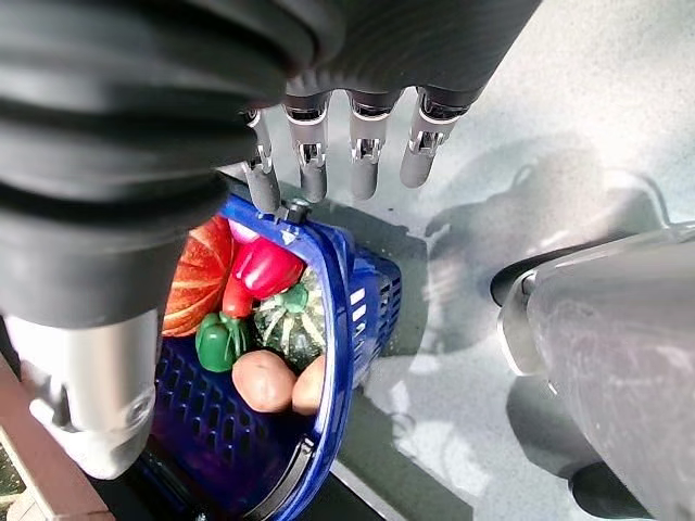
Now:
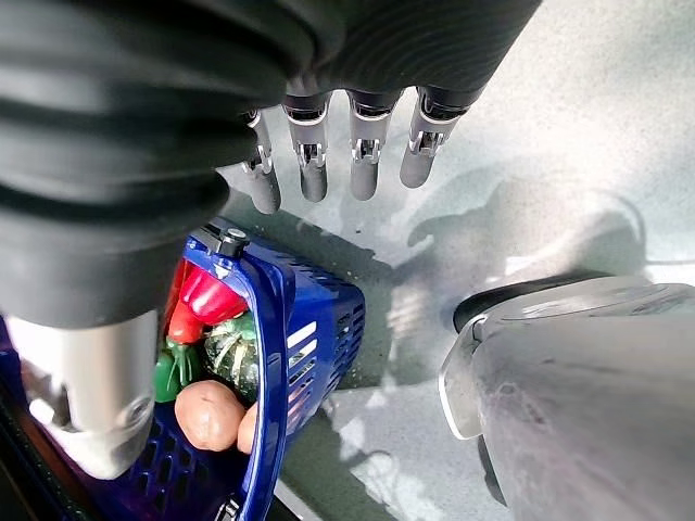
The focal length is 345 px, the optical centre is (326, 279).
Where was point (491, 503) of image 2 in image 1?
[530, 464]
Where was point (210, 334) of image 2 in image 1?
[258, 310]
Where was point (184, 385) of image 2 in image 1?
[238, 356]
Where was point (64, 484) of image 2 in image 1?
hidden
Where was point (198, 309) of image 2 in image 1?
[250, 284]
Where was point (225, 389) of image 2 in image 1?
[276, 357]
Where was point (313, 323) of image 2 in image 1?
[362, 290]
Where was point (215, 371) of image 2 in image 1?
[264, 343]
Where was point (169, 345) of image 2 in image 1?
[223, 320]
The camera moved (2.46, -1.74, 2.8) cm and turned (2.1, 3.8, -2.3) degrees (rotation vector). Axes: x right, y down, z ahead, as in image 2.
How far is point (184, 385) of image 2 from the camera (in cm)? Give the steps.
In image 1: (238, 356)
Lens distortion: small
Corrected for the turn = (238, 356) rotated by (-2.1, -3.8, 2.3) degrees = (209, 367)
Disparity in x = 209 − 184 = 25 px
Pixels from centre = 209 − 326 = -117 px
Depth = (focal length × move right − pixels from centre × move ahead) ÷ disparity = (345 × 2.46 − (-117) × 2.8) ÷ 25 = (848.7 − (-327.6)) ÷ 25 = 1176.3 ÷ 25 = 47.1 cm
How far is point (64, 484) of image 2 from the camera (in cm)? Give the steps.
In image 1: hidden, so can't triangulate
Depth by eye ≈ 34.7 cm
